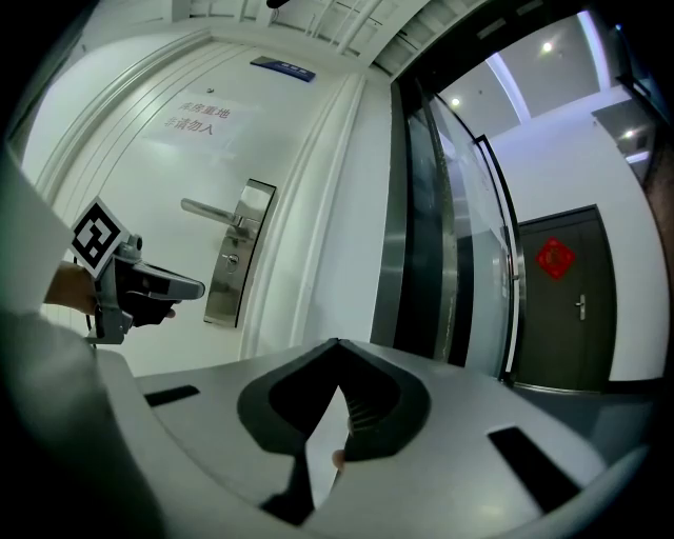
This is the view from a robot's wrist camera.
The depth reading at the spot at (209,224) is 0.283 metres.
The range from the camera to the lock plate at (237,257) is 0.296 metres.
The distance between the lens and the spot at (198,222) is 0.272 metres.
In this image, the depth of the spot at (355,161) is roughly 0.434 metres.
